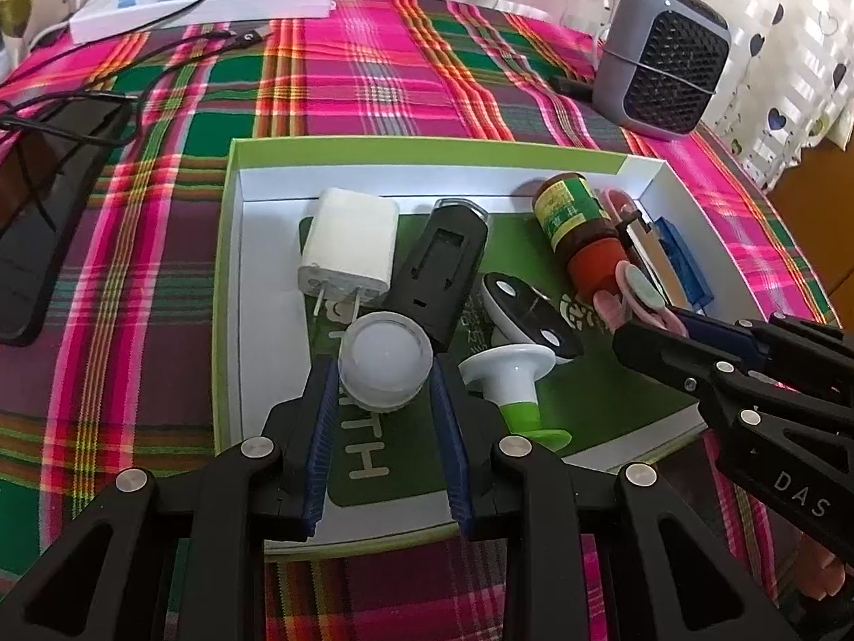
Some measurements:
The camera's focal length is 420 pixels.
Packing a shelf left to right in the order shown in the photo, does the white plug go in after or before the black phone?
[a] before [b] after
b
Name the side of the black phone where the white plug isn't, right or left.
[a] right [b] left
b
